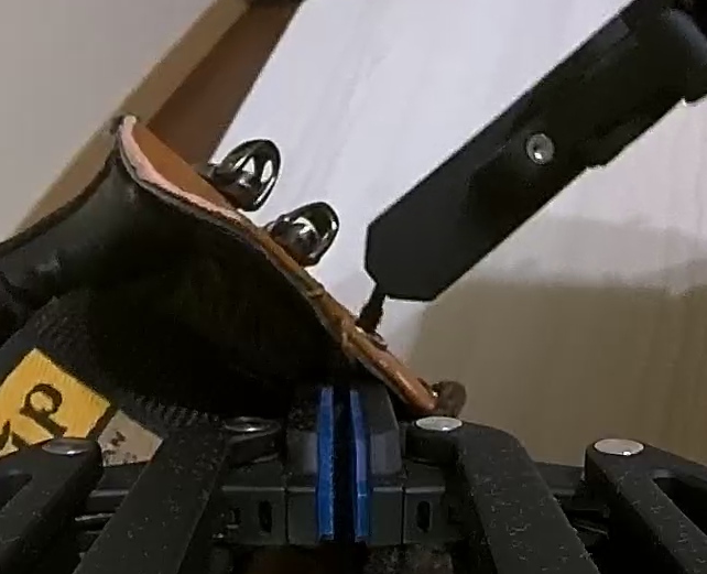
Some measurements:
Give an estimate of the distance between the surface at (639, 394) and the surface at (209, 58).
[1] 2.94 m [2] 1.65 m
2
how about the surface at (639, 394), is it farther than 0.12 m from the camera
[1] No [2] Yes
2
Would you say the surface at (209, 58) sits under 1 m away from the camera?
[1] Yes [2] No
2
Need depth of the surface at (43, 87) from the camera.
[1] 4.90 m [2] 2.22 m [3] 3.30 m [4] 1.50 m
4
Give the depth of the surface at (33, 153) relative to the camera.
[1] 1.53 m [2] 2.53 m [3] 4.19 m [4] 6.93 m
1
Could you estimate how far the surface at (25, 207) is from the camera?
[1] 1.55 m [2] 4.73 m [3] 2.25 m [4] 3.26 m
1
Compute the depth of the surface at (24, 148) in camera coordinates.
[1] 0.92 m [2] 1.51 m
2
